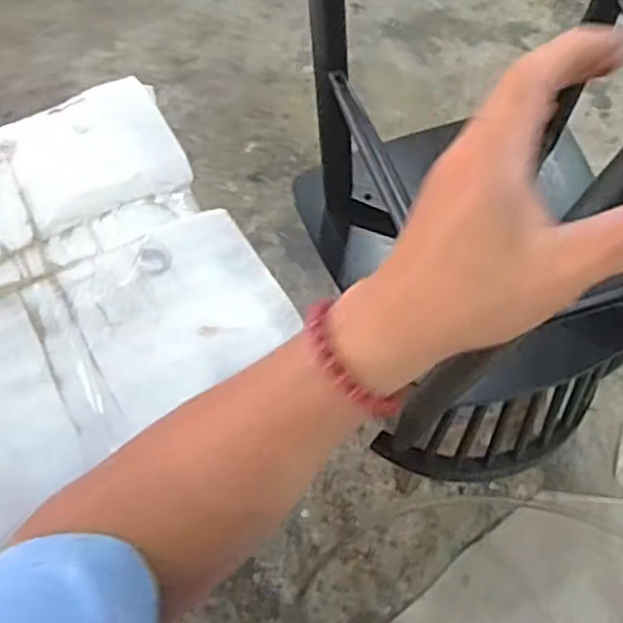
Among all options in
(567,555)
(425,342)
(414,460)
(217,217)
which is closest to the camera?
(425,342)

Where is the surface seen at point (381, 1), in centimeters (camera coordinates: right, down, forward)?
(19.6, -87.4, 206.9)

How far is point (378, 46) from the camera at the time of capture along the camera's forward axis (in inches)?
76.63

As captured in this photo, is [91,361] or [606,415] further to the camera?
[606,415]

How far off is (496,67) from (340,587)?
1362mm

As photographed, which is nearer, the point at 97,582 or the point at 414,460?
the point at 97,582

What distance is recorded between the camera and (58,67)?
5.861 ft

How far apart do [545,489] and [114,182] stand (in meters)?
1.002

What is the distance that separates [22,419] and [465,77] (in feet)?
5.232

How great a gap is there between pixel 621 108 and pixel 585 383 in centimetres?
98.4

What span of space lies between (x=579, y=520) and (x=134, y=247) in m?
0.984

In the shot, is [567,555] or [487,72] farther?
[487,72]

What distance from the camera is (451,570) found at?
1.346 meters

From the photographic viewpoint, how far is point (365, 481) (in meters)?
1.419

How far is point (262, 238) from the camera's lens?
1610 millimetres

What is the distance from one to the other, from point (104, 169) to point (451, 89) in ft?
4.377

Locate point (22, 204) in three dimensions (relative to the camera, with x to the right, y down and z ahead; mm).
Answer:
(-331, -123, 862)

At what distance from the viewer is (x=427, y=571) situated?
134.7 centimetres

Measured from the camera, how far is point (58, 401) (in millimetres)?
755

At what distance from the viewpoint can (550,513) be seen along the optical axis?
1.386 meters

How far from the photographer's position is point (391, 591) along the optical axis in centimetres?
133.7

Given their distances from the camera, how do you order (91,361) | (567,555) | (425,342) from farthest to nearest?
(567,555), (91,361), (425,342)

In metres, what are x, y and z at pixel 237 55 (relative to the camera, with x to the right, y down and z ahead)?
(-0.190, -0.655, 1.892)
